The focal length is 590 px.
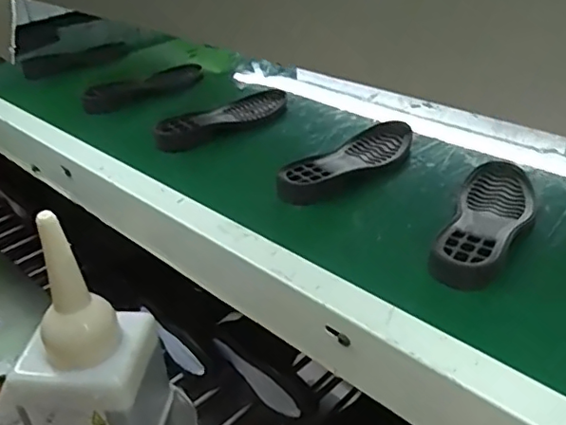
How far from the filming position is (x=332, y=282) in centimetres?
54.2

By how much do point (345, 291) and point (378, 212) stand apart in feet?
0.489

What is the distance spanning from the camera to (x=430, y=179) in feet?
2.328

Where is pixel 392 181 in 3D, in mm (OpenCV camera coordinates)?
(132, -37, 706)

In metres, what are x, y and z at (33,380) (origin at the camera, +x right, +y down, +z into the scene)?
(-0.291, 0.197, 0.685)

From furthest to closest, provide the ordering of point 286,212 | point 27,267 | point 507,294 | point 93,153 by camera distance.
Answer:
point 27,267 > point 93,153 > point 286,212 > point 507,294

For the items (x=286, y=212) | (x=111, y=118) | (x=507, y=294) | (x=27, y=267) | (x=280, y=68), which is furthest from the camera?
(x=280, y=68)

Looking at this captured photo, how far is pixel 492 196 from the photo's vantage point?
657 mm

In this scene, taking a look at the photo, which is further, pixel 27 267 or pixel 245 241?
pixel 27 267

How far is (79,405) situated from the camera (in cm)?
68.5

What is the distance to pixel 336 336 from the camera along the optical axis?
52.9 cm

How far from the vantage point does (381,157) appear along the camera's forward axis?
75.6 cm

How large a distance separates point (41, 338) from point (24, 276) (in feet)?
2.323

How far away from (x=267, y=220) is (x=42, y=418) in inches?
14.28

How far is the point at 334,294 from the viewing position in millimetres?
530

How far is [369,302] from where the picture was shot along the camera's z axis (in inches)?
20.26

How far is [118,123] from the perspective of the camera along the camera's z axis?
41.68 inches

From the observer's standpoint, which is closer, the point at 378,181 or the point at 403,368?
the point at 403,368

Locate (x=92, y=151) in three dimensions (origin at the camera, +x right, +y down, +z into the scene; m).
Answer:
(-0.247, -0.080, 0.762)

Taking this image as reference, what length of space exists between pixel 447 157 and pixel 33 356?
578 millimetres

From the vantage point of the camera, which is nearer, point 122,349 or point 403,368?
point 403,368

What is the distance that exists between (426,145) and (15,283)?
1048 millimetres

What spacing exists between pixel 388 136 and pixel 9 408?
60.5 cm
